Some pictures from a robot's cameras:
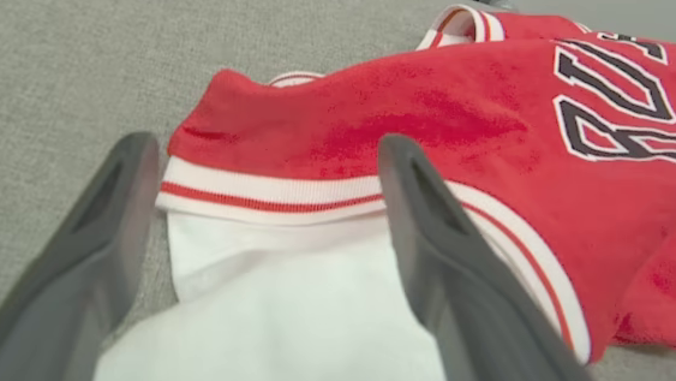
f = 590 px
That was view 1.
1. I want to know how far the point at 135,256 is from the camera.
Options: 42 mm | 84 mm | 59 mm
84 mm
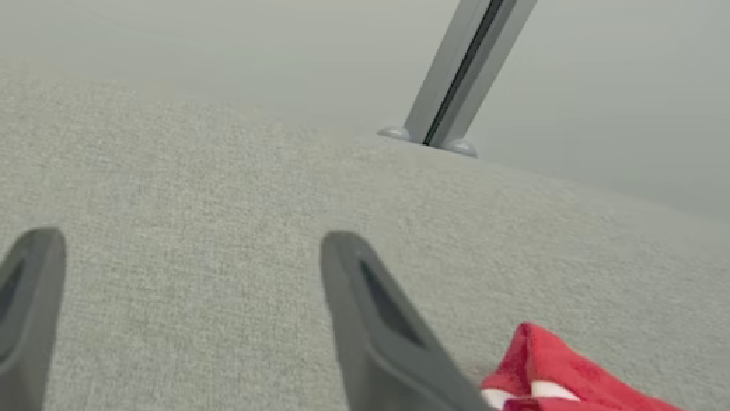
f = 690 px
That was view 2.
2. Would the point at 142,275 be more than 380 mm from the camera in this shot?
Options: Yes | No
No
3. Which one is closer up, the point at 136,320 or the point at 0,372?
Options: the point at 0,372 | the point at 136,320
the point at 0,372
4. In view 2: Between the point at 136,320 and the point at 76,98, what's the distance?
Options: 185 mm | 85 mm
185 mm
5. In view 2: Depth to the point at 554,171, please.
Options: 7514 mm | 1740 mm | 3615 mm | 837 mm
837 mm
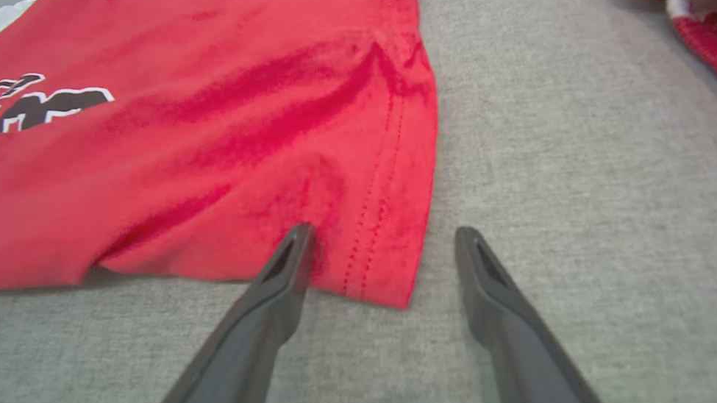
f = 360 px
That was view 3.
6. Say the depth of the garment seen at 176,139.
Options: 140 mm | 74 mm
140 mm
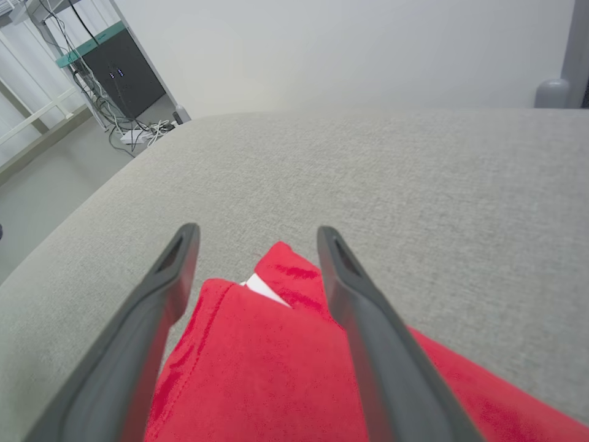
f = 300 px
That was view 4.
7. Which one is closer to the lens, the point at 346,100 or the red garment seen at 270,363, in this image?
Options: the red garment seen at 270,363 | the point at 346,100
the red garment seen at 270,363
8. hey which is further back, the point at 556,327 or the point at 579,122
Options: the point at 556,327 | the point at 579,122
the point at 579,122
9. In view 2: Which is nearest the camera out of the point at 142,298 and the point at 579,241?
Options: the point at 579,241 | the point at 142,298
the point at 142,298
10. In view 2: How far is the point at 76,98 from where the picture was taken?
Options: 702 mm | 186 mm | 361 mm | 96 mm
361 mm
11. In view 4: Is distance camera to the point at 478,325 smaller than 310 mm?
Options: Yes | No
Yes
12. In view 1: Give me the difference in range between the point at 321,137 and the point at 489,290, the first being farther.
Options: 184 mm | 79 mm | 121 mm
121 mm
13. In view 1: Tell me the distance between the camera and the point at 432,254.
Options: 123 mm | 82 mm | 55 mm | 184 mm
82 mm
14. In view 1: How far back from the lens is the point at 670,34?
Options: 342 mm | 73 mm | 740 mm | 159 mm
740 mm
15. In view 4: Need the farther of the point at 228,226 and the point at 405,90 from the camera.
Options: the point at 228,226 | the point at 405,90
the point at 405,90
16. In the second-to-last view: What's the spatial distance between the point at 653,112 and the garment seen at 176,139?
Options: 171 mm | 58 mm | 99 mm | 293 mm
171 mm
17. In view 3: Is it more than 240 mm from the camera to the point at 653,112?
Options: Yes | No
No
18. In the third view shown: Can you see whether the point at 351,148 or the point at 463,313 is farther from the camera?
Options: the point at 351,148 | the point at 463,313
the point at 351,148
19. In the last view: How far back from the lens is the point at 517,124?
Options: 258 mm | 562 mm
258 mm
